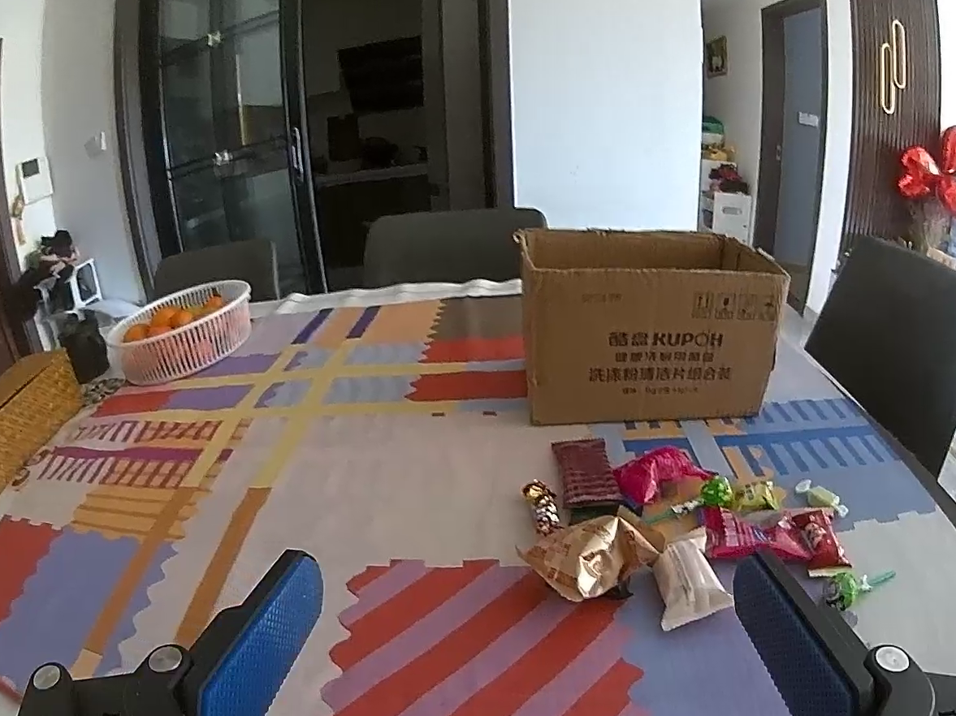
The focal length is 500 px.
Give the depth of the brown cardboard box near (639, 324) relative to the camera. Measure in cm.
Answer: 40.8 centimetres.
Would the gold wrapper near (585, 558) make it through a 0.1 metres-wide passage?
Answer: Yes.
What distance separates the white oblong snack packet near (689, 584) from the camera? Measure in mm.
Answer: 277 millimetres.
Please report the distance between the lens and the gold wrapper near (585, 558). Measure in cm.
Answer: 26.7 centimetres.
